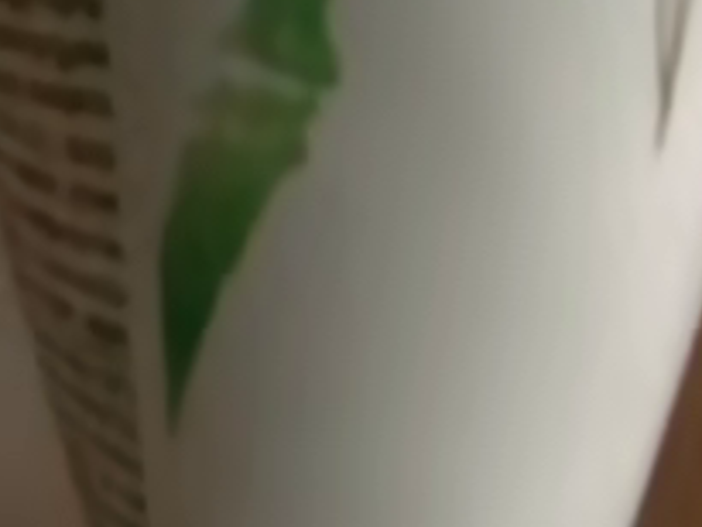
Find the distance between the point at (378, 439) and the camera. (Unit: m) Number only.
0.056
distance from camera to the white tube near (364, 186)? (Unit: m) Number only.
0.053
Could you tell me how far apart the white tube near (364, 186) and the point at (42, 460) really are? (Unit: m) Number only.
0.190
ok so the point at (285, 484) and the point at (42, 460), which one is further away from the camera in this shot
point at (42, 460)
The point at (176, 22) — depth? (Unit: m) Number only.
0.052
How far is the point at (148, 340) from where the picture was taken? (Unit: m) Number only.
0.058
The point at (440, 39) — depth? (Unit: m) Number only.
0.050
